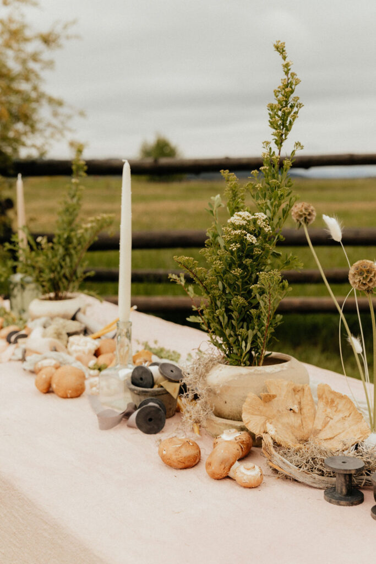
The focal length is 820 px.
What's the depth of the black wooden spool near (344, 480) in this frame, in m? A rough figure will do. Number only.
0.99
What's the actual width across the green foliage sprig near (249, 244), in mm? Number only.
167
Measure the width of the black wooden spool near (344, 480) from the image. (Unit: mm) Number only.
49
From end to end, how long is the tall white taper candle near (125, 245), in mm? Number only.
237
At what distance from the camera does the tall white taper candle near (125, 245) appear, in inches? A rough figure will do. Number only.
48
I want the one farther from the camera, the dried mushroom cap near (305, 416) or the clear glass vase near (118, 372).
clear glass vase
